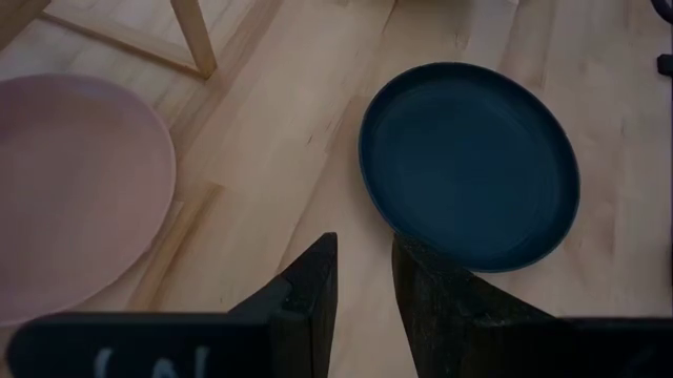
Horizontally, the gripper falls on this side of the dark teal plate at <470, 173> in the photo: left
If the robot picked up the dark teal plate at <470, 173>, it would carry it to the pink plate at <87, 155> by moving it to the left in the frame.
